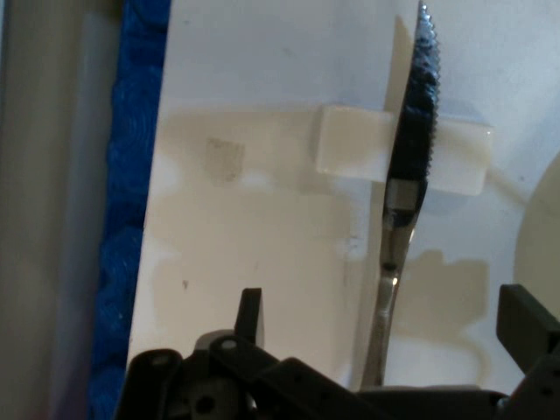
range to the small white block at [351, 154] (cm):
24
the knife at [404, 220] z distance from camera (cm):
25
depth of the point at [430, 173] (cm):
24
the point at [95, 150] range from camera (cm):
63
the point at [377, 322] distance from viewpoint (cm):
26
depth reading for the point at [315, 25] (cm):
24
